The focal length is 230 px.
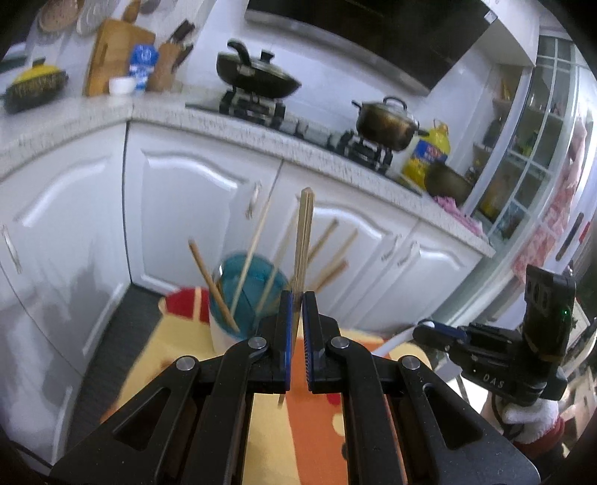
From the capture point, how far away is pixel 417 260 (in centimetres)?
73.2

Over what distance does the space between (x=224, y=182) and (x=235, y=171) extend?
0.144ft

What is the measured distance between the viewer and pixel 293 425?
0.860 feet

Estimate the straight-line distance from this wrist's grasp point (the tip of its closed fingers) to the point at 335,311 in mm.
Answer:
801

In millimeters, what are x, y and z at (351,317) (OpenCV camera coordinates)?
(236, 308, 910)

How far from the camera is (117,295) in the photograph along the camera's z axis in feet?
2.19

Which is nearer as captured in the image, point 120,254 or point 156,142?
point 156,142

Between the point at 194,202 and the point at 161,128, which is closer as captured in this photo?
the point at 161,128

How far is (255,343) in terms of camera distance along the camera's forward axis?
0.08 meters

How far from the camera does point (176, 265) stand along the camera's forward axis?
0.73m

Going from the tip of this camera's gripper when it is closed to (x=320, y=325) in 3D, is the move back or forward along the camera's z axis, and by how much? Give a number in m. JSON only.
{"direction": "back", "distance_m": 0.039}

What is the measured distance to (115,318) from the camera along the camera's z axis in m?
0.66

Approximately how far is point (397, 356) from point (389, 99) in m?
0.85

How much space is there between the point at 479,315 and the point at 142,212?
1.60 m

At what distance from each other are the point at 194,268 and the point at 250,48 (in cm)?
98.2

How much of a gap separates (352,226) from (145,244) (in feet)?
2.24

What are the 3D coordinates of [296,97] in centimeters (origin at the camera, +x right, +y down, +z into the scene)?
(0.4, -67.5, 90.2)

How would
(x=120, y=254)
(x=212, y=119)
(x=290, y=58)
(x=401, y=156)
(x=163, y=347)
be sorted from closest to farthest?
(x=163, y=347) < (x=212, y=119) < (x=120, y=254) < (x=290, y=58) < (x=401, y=156)

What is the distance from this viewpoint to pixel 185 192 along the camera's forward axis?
0.57 metres

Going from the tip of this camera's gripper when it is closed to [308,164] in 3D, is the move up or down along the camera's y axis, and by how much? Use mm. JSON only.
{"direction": "up", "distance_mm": 221}

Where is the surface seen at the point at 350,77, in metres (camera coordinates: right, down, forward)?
(0.259, -0.776, 0.842)

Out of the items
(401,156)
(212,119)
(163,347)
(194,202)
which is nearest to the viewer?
(163,347)

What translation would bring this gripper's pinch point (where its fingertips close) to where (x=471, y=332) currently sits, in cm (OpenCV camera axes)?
(18.2, 5.7, 4.3)

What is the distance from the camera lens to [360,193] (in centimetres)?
58.4

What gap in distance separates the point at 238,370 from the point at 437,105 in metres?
1.37

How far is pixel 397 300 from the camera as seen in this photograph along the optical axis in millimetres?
856

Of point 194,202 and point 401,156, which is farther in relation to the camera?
point 401,156
